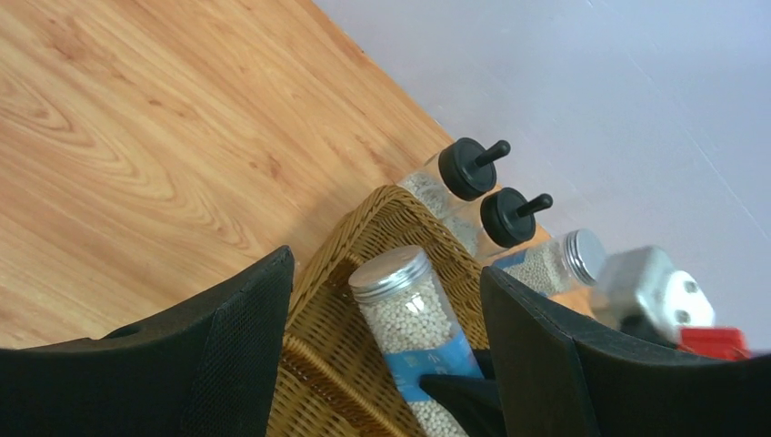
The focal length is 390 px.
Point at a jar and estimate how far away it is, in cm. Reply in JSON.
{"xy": [405, 309], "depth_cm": 25.5}
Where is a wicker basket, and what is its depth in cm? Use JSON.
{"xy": [338, 400], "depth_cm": 30.1}
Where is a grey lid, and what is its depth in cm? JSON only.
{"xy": [585, 249], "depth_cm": 38.6}
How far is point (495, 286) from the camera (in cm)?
12.8
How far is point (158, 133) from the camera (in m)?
0.331
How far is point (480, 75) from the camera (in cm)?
49.5
